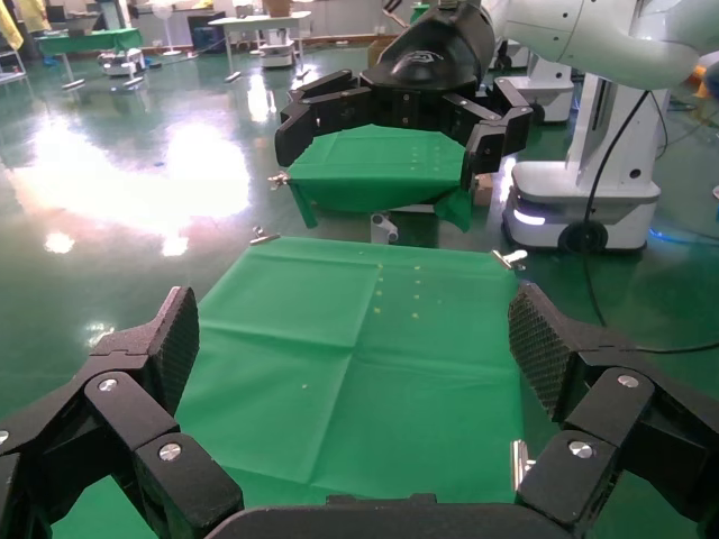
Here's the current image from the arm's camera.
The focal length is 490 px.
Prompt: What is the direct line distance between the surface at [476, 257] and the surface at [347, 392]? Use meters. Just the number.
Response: 0.46

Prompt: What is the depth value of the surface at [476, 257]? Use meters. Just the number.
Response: 1.04

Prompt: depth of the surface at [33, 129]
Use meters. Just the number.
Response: 3.71

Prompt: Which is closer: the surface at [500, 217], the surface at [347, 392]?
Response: surface at [347, 392]

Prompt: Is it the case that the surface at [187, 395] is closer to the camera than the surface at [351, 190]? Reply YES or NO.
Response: YES

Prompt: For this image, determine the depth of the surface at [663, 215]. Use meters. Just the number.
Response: 2.44

